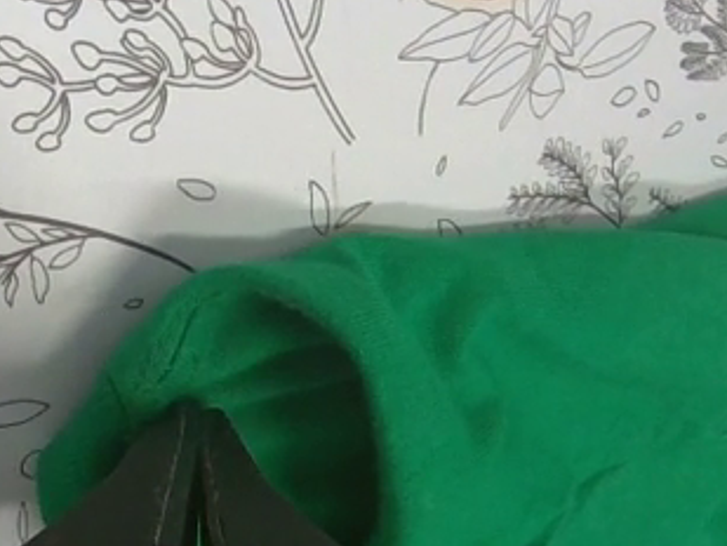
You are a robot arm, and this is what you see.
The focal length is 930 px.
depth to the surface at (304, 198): 150 mm.
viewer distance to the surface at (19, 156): 115 mm.
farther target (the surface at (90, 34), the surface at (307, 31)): The surface at (307, 31).
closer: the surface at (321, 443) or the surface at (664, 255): The surface at (321, 443).
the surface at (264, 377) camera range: 149 mm.
